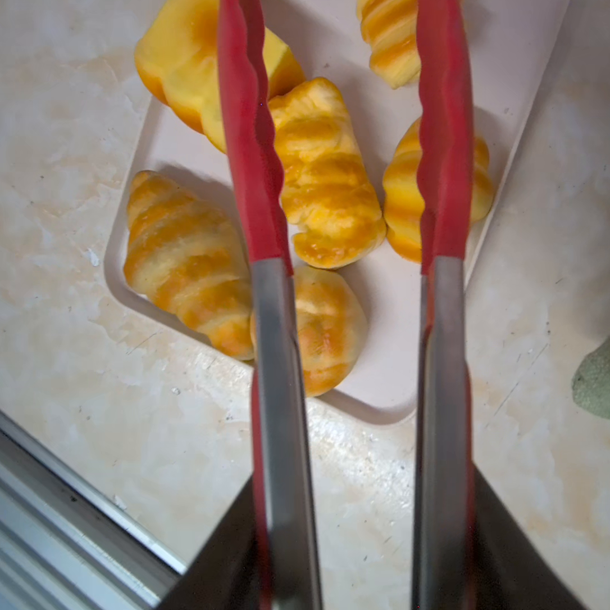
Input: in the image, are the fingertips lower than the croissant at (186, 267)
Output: Yes.
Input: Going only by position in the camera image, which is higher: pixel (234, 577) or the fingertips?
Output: The fingertips.
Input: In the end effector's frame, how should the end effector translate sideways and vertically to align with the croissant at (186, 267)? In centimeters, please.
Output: 11.8 centimeters to the left and 2.3 centimeters down.
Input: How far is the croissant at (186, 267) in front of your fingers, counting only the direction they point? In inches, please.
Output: 6.4 inches.
